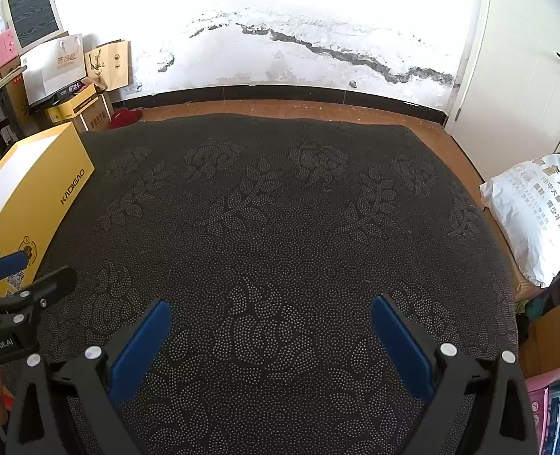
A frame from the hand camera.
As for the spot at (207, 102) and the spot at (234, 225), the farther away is the spot at (207, 102).
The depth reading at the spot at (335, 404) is 16.6 centimetres.
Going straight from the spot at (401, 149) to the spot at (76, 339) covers 55.6 centimetres.
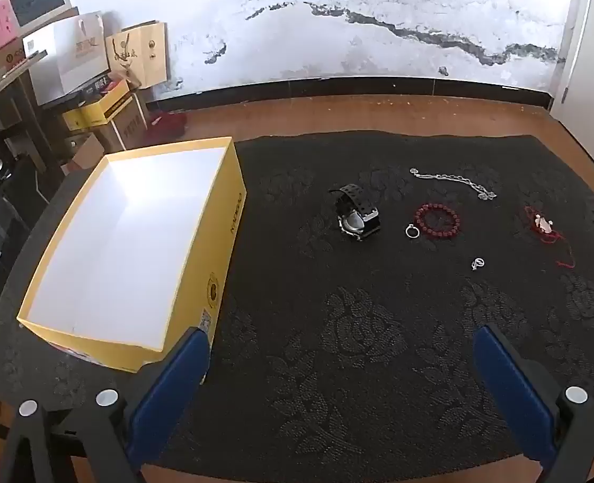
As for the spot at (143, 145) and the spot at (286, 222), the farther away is the spot at (143, 145).
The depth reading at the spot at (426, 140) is 56.5 centimetres.
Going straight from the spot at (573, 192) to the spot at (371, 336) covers 48.4 centimetres.
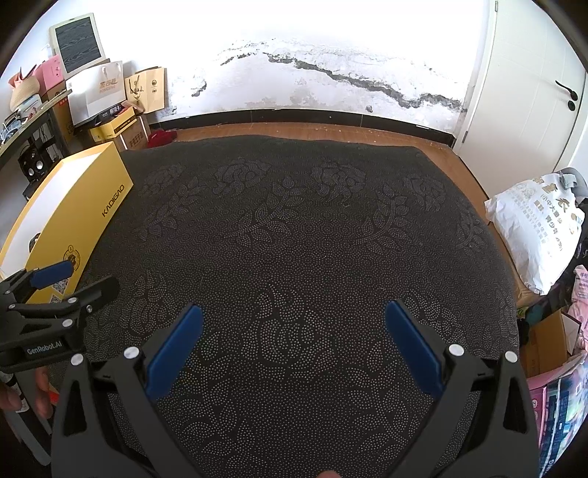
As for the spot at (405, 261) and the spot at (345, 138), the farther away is the spot at (345, 138).
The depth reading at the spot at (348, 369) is 18.6 centimetres.
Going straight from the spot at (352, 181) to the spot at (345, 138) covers 114.2 centimetres.
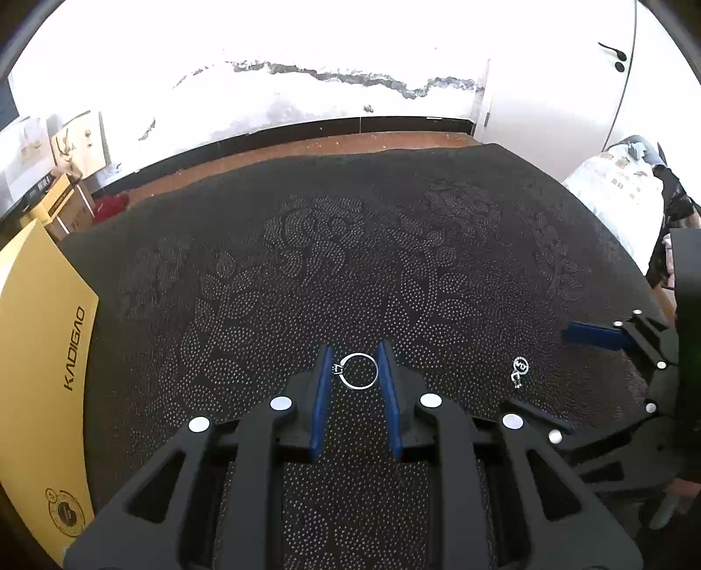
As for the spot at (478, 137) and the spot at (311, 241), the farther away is the spot at (478, 137).
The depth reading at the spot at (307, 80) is 106.0 centimetres.
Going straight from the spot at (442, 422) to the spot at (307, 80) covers 147.5 centimetres.
